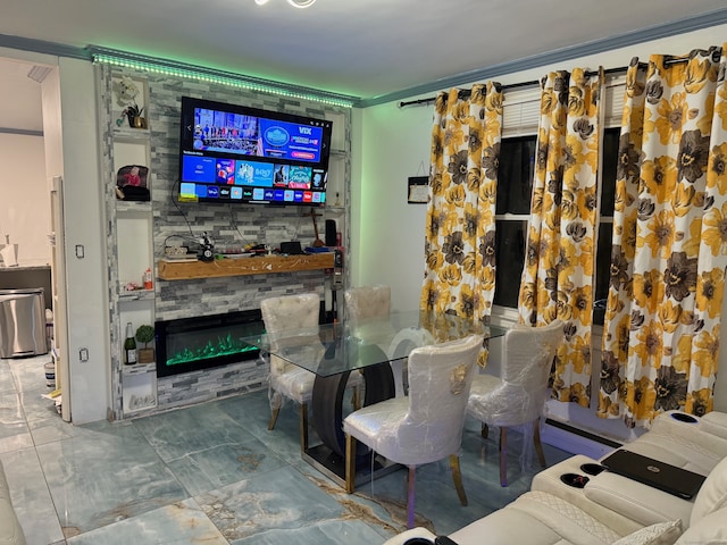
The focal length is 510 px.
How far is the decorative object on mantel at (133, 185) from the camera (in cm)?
379.9
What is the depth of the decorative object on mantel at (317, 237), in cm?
489.5
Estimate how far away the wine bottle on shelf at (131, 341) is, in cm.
389.6
